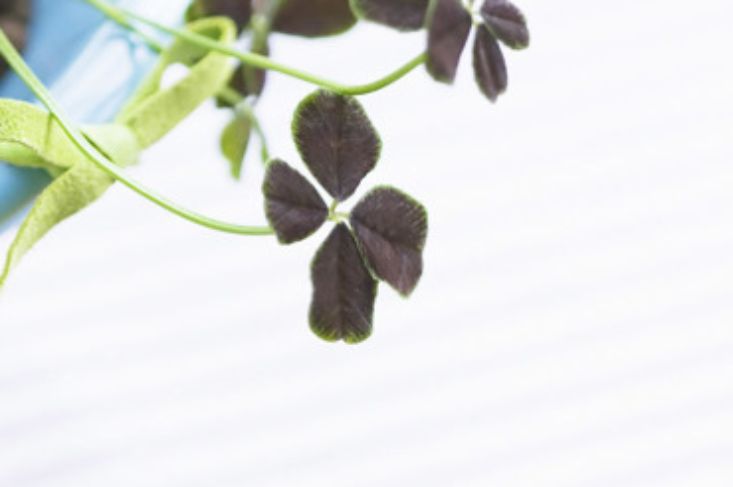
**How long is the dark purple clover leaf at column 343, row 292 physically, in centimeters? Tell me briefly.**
Roughly 1.4 centimeters at its longest.

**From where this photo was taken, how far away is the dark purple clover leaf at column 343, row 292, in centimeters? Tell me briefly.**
The depth is 32.0 centimeters.

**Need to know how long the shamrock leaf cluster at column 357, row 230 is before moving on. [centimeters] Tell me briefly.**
3.0 centimeters, roughly.

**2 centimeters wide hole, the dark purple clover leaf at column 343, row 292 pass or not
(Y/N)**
Y.

